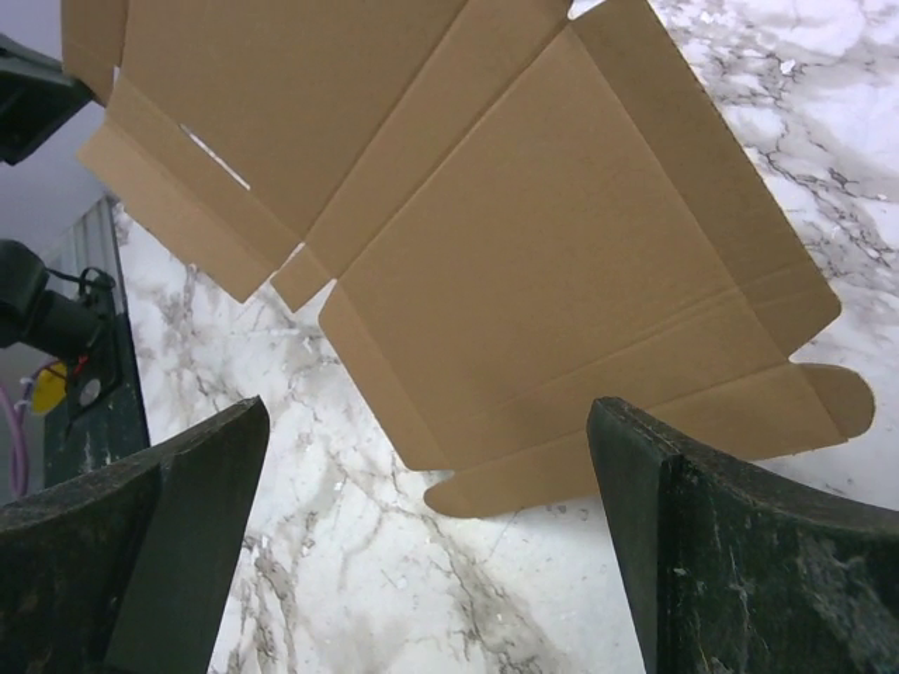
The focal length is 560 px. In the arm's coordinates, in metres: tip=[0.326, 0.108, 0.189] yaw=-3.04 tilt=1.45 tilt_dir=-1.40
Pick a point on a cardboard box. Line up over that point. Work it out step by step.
Cardboard box: at (548, 232)
Going straight down, the gripper lands at: (588, 535)
Offset right in the picture: about 0.031 m (measured in the arm's xy plane; from this camera angle, the point appears left of the landing spot)
Offset up in the picture: about 0.077 m
Picture right, in the arm's axes = (cos(yaw), sin(yaw)) = (cos(-3.04), sin(-3.04)) = (-0.995, -0.101)
Picture up, in the arm's axes = (-sin(yaw), cos(yaw)) = (0.101, -0.995)
Move = offset right * picture right + offset up * picture up = 0.031 * (-0.995, -0.101) + 0.077 * (0.101, -0.995) = (-0.023, -0.080) m
Goal = tip + move = (0.326, 0.108) + (-0.023, -0.080) = (0.303, 0.028) m
Distance to move = sqrt((-0.023)^2 + (-0.080)^2) = 0.083 m
Lined up before the move (within 0.02 m)? 0.083 >= 0.02, so no
